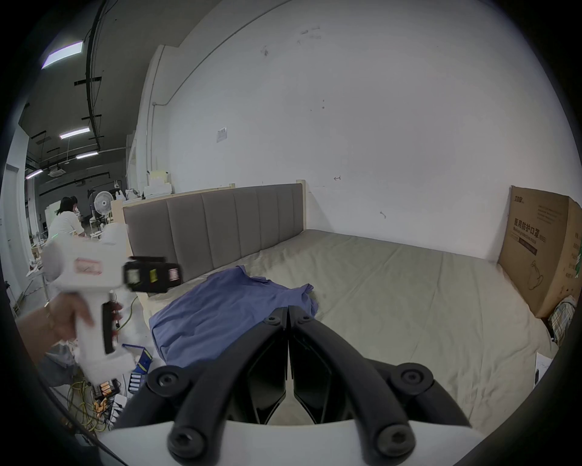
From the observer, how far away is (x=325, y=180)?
121.0cm

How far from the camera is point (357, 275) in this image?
0.667 meters

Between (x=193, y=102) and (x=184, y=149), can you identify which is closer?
(x=193, y=102)

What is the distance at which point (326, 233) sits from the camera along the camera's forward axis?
1.242 m

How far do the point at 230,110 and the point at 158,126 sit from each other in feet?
10.011

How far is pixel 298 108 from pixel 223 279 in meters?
1.335

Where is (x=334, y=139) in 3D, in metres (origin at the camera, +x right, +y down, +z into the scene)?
(0.307, -0.667, 1.079)

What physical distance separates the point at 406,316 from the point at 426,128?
1.041 m

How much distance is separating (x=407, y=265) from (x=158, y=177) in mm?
4277

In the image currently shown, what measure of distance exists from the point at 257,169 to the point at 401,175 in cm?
124.2

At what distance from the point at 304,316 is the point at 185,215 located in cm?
68.9

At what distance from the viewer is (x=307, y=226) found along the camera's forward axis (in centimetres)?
140.6

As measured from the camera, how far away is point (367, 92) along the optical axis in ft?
2.715

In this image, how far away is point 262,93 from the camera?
1293mm

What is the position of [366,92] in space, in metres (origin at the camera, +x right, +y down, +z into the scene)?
(0.508, -0.947, 0.828)

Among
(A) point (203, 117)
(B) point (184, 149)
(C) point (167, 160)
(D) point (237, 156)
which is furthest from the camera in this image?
(C) point (167, 160)

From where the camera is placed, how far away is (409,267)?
0.683 meters

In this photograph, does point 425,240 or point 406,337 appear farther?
point 425,240

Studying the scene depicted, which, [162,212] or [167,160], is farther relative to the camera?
[167,160]

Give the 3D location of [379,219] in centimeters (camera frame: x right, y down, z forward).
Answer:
(58.8, -9.4, 105.1)

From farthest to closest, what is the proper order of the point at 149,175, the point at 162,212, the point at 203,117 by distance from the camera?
the point at 149,175 > the point at 203,117 > the point at 162,212

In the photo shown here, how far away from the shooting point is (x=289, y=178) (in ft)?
4.556

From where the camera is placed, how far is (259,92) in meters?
1.307
